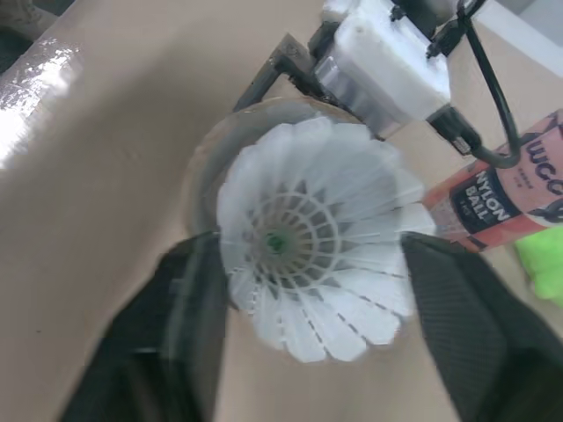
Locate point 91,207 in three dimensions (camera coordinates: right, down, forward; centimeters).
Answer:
(-11.0, -0.2, 19.9)

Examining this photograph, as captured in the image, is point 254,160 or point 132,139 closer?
point 254,160

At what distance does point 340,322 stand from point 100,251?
5.72 inches

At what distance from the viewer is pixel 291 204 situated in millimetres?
127

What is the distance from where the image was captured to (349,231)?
4.98 inches

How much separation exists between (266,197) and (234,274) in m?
0.03

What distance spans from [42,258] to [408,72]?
195 millimetres

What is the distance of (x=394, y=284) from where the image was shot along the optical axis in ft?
0.38

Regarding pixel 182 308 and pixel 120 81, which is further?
pixel 120 81

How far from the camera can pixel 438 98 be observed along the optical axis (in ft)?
0.42

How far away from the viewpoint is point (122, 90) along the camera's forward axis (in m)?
0.24

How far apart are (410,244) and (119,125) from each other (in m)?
0.20

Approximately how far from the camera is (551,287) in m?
0.31

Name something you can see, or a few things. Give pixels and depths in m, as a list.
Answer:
- feather skirt (309, 237): 0.129 m

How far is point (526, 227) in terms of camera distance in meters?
0.23

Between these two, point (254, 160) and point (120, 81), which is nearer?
point (254, 160)

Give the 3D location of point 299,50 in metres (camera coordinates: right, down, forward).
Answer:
(0.008, -0.079, 0.168)

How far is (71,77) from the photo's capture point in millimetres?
226
